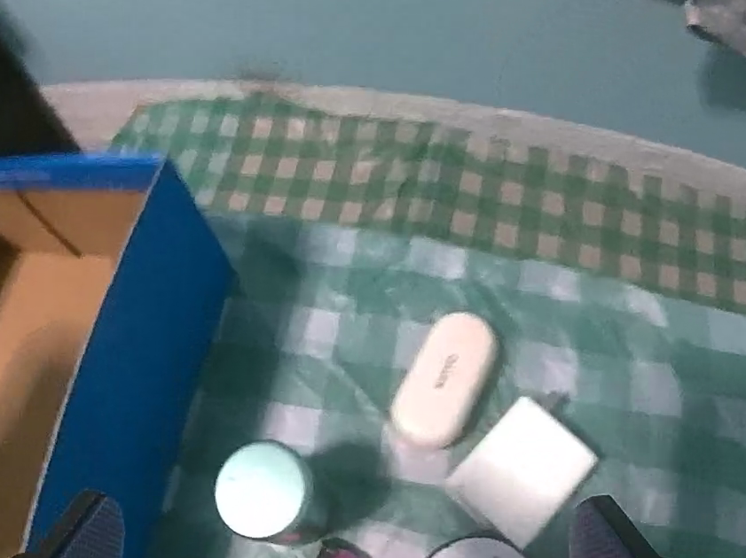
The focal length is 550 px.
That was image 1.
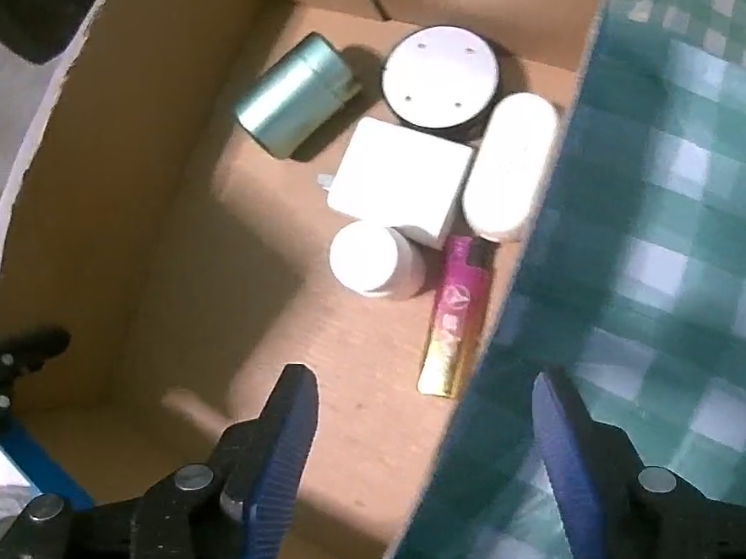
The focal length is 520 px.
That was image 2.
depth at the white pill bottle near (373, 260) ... 21.1 cm
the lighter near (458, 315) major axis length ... 7.9 cm
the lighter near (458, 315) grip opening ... 2.5 cm
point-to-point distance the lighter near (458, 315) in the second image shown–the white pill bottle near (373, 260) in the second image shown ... 5.8 cm
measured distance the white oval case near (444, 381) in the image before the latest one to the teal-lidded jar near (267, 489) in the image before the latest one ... 10.2 cm
